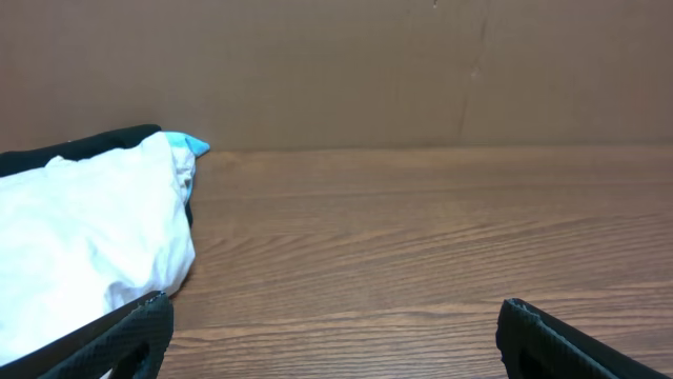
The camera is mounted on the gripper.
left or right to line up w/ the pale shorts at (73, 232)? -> left
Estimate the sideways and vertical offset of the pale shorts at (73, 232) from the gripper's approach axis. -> 22.1 cm left, 8.4 cm down
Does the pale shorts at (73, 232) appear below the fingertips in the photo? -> no
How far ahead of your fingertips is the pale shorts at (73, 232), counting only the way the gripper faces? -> 16.8 cm
